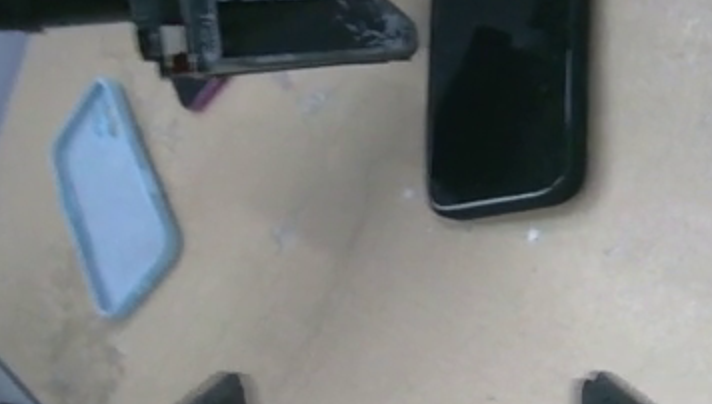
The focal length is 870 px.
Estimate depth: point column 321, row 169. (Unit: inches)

17.5

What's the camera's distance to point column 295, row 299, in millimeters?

438

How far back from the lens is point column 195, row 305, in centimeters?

49.0

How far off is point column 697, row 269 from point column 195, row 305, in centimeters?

28.5

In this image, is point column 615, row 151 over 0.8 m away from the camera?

no

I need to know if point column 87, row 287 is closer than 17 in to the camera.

no

